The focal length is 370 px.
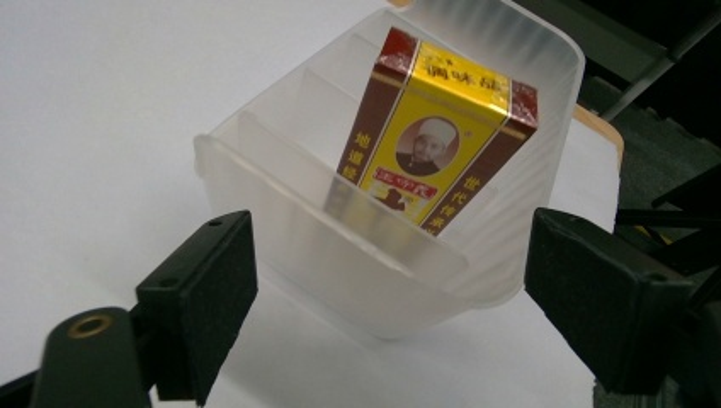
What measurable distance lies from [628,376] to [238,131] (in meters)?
0.171

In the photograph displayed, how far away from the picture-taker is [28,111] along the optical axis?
21.1 cm

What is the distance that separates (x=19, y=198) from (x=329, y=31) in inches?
10.20

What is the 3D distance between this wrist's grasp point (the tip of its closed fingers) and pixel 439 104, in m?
0.047

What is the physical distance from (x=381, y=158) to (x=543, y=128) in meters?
0.121

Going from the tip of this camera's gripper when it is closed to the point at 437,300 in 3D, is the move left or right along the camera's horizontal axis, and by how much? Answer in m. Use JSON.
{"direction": "right", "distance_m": 0.018}

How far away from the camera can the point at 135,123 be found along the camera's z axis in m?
0.228

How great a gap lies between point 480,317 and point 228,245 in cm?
19.0

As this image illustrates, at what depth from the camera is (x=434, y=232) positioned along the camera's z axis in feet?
0.612

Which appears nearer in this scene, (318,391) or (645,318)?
(645,318)

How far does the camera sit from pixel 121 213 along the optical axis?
0.645 ft

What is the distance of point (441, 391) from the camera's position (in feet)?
0.642

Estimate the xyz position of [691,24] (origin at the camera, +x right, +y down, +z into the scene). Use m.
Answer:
(1.282, -0.693, 1.425)

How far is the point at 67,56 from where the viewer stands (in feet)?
0.785

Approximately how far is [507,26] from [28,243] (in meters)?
0.320

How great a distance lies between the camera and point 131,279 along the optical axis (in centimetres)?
18.1

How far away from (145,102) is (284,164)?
128 millimetres

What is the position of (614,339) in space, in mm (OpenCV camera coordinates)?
(46, 25, 67)

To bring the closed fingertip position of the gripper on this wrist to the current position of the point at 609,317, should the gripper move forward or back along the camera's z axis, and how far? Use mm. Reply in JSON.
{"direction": "back", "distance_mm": 44}

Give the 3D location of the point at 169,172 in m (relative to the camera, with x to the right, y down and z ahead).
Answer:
(-0.112, -0.018, 0.217)

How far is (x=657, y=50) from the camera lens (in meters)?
1.381

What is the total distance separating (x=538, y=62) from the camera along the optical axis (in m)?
0.271

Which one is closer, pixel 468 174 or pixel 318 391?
pixel 468 174

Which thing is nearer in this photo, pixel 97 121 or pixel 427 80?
pixel 427 80

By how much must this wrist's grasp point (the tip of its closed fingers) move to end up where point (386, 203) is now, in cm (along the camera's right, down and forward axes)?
(0.4, -0.7, 6.5)

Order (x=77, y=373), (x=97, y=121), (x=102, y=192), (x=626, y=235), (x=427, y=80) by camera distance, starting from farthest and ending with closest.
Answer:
(x=626, y=235), (x=97, y=121), (x=102, y=192), (x=427, y=80), (x=77, y=373)

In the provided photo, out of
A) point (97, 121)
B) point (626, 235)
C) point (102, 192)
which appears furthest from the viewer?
point (626, 235)
